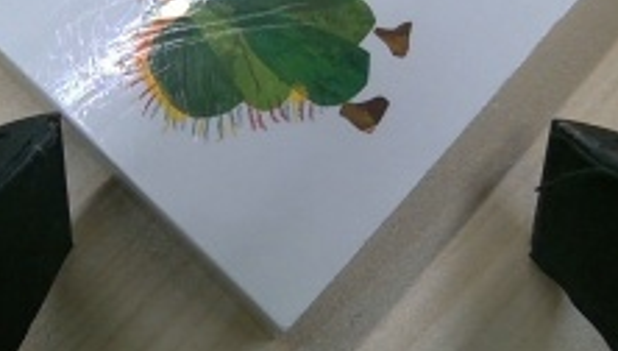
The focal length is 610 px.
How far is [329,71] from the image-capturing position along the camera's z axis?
0.094 m

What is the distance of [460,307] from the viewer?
0.350ft

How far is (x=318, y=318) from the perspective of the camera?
10.4cm

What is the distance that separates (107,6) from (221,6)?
18mm

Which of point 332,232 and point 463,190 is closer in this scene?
point 332,232

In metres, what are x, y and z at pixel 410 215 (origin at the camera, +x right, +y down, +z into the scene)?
(0.018, 0.007, 0.111)

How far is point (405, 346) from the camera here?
0.104 meters

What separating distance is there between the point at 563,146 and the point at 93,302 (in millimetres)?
78

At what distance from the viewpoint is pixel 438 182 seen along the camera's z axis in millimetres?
113

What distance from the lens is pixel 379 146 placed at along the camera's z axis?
0.303 feet

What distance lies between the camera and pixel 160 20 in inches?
3.66

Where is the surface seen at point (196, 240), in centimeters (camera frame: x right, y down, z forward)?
(-1.6, 0.9, 8.5)

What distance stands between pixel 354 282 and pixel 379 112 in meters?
0.031

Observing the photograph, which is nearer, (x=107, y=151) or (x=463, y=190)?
(x=107, y=151)

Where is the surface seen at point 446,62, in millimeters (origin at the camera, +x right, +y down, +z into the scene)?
(22, -18, 97)

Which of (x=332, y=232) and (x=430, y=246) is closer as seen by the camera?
(x=332, y=232)

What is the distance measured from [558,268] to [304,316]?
4.1 centimetres

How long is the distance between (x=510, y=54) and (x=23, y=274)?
0.080 metres

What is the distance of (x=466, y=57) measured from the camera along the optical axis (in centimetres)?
9.8

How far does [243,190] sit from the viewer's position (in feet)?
0.287

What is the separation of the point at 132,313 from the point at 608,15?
11.0 cm
